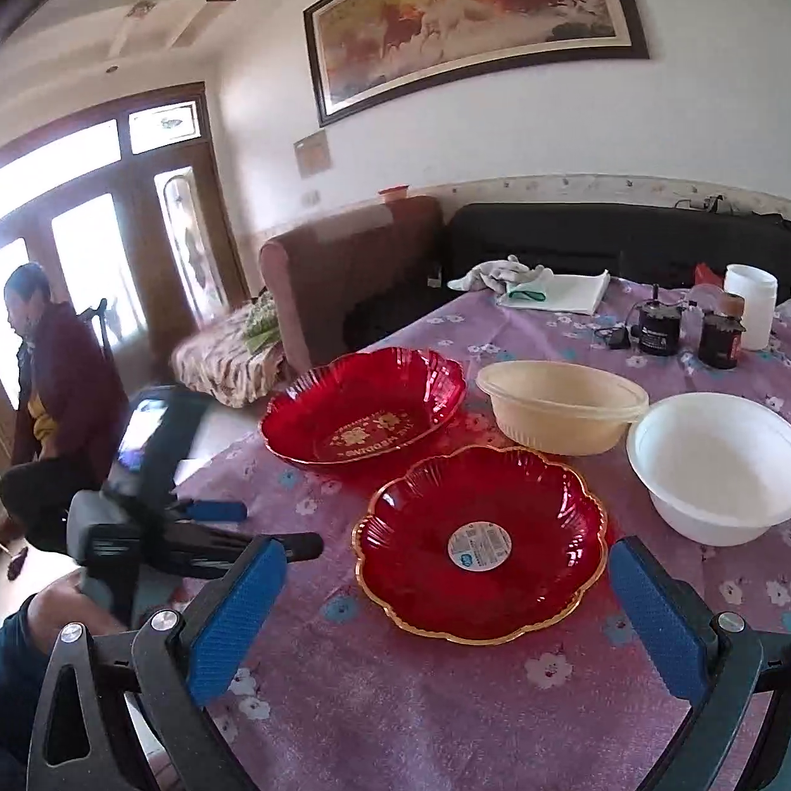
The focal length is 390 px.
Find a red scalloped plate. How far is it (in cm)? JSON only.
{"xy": [367, 405], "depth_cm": 42.5}
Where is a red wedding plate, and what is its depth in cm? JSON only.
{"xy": [486, 545], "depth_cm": 26.0}
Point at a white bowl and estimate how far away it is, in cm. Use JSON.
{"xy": [726, 471], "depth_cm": 25.8}
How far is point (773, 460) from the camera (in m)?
0.220
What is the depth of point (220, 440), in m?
1.810
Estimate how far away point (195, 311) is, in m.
2.607
